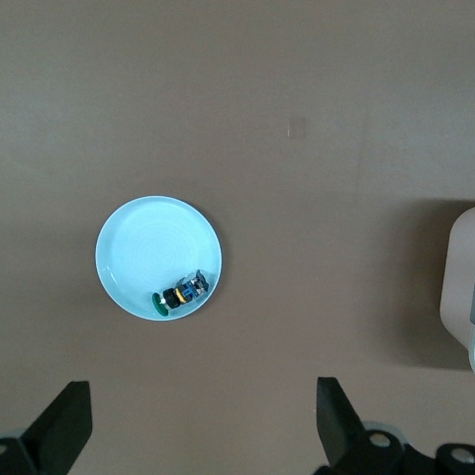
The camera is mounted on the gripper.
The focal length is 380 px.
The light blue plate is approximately 19 centimetres in width.
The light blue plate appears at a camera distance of 57 centimetres.
